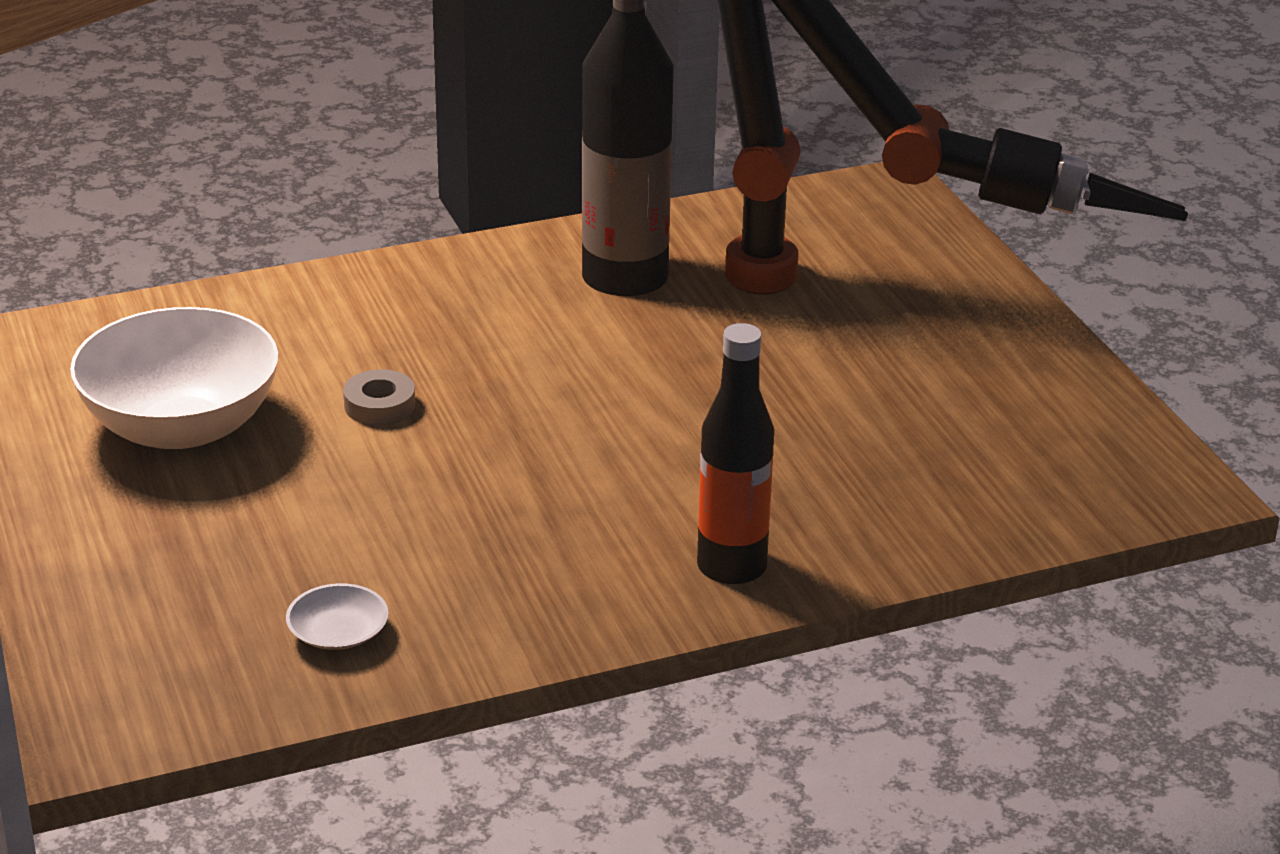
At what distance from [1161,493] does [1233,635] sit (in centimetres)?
139.0

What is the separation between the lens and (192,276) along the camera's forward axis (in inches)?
170.30

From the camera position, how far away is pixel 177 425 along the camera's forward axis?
2.19 meters

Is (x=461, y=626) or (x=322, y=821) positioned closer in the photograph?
(x=461, y=626)

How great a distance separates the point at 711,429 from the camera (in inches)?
80.19

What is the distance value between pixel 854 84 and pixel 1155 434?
43.2 centimetres

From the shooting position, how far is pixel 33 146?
4.72m

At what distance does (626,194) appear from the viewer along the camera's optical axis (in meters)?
2.43

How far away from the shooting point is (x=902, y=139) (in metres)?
2.36

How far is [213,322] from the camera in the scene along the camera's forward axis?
7.657 feet

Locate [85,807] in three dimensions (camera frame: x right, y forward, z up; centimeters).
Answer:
(-42.0, 188.6, -28.8)

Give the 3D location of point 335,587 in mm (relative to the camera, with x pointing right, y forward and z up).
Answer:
(-253, 2067, -133)

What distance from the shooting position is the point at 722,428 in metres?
2.03

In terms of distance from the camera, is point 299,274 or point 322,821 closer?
point 299,274

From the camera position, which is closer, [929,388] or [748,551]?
[748,551]

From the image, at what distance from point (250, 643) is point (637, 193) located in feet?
2.13

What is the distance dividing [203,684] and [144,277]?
2434mm
